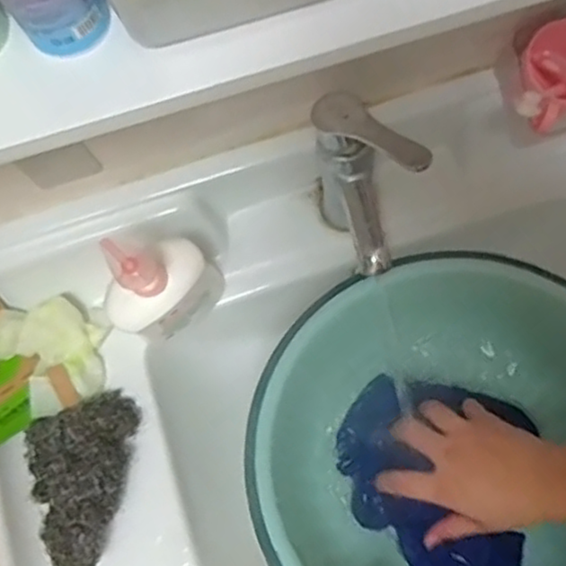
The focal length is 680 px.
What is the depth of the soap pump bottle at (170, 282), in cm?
60.0
